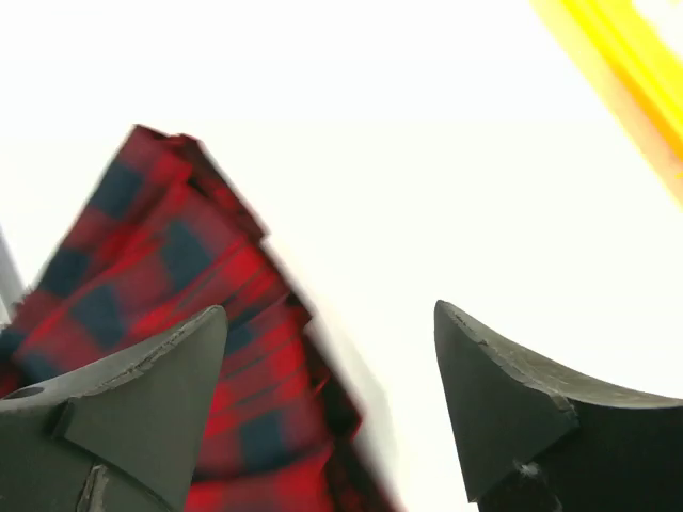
Input: left/right distance from the fingertips to the plaid cloth at (162, 245)
Tell me briefly.
Output: For the plaid cloth at (162, 245): 0.123 m left.
Input: Estimate how much forward motion is left before the fingertips draw even with the plaid cloth at (162, 245). Tell me briefly.
Output: The plaid cloth at (162, 245): 0.119 m.
